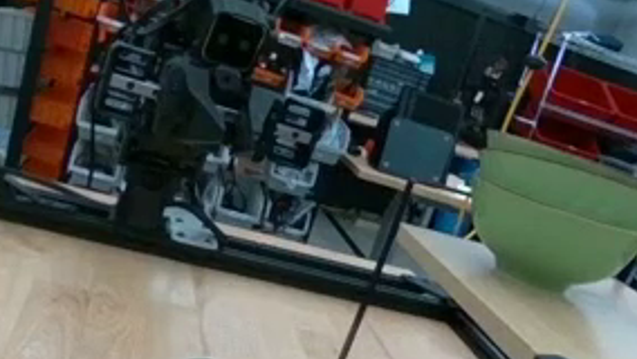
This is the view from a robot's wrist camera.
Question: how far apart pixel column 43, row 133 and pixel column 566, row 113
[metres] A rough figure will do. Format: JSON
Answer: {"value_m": 2.5}

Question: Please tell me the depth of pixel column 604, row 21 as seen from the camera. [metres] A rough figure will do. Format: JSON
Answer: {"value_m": 5.2}

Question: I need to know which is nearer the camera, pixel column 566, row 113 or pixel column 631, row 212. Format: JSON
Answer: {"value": "pixel column 631, row 212"}

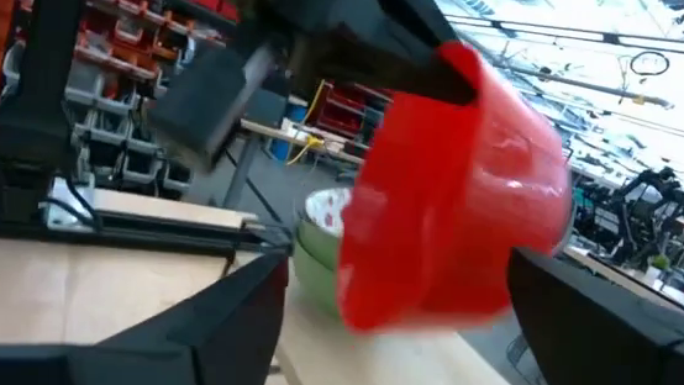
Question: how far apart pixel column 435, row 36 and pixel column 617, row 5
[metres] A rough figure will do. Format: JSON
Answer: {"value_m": 5.2}

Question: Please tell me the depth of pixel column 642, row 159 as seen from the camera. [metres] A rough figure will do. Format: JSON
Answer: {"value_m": 4.0}

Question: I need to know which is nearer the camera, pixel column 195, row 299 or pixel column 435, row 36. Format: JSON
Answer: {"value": "pixel column 195, row 299"}

